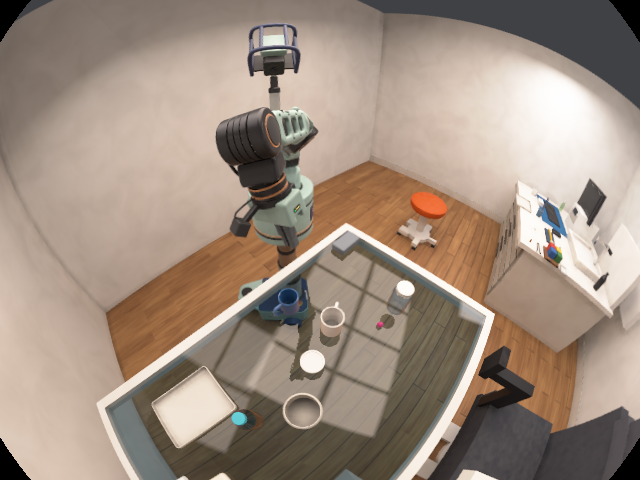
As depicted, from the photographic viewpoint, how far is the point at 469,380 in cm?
56.1

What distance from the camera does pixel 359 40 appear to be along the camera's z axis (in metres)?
2.429

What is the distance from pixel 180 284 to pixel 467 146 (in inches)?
171.96

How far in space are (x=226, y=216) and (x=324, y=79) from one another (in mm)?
2186

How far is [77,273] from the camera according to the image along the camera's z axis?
1267 millimetres

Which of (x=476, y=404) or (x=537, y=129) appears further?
(x=537, y=129)

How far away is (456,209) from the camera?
3214mm

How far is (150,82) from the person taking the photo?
1151 mm

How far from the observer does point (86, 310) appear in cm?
125.0

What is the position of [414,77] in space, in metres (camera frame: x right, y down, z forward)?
(1.543, -2.653, 2.809)

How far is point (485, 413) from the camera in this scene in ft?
2.401

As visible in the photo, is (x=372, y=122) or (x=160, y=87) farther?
(x=372, y=122)

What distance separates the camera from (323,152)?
10.690 ft

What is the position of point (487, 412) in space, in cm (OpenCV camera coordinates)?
(90.6, 93.3, 72.7)

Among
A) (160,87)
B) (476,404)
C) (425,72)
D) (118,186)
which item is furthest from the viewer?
(425,72)

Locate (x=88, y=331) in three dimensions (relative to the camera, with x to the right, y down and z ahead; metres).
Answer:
(-2.015, 0.797, 1.107)

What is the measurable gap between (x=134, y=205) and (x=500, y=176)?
473.1 cm

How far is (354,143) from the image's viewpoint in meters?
3.722

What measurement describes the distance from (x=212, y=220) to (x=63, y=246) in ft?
5.646

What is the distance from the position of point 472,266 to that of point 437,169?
75.97 inches

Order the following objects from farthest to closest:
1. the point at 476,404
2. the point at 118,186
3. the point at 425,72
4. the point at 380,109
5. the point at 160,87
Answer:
the point at 380,109
the point at 425,72
the point at 118,186
the point at 160,87
the point at 476,404

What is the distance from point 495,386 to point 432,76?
161.26 inches

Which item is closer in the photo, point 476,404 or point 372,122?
point 476,404
